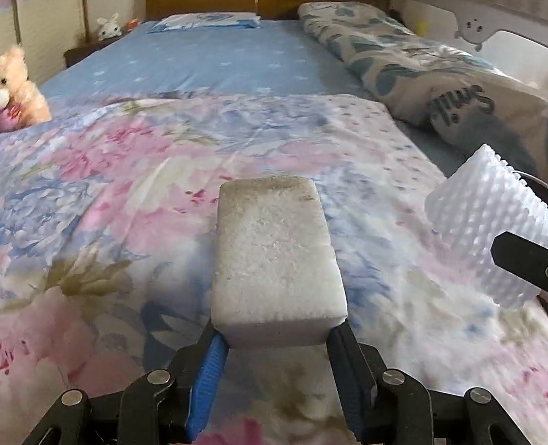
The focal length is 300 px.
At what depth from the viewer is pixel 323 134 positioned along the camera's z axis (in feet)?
1.08

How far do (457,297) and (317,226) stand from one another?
4.99 inches

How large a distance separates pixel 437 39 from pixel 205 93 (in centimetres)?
148.4

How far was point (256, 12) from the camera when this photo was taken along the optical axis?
5.845ft

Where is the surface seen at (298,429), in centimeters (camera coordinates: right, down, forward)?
(1.1, 9.5, 11.6)

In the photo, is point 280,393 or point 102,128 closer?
point 280,393

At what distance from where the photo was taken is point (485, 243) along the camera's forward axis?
13.1 cm

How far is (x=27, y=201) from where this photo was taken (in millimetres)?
227

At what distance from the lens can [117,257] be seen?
18.5cm

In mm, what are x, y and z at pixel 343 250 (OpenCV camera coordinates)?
(47, 19, 202)

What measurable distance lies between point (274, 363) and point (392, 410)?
0.09 m

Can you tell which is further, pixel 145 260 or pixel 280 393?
pixel 145 260

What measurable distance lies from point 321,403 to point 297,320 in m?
0.06

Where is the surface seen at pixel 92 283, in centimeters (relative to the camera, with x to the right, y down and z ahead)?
(-11.7, 3.8, 16.8)

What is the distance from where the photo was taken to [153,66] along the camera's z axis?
2.782 feet

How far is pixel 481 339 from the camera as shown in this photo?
0.15 m

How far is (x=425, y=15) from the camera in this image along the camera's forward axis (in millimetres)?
1362

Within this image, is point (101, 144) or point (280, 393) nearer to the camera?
point (280, 393)

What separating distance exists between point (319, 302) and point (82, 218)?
8.15 inches

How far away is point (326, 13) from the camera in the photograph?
1538 mm

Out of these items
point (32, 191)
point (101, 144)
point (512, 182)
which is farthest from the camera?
point (101, 144)

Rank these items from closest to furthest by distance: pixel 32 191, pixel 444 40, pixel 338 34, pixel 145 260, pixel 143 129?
pixel 145 260 < pixel 32 191 < pixel 143 129 < pixel 338 34 < pixel 444 40

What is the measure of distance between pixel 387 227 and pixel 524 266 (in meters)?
0.12
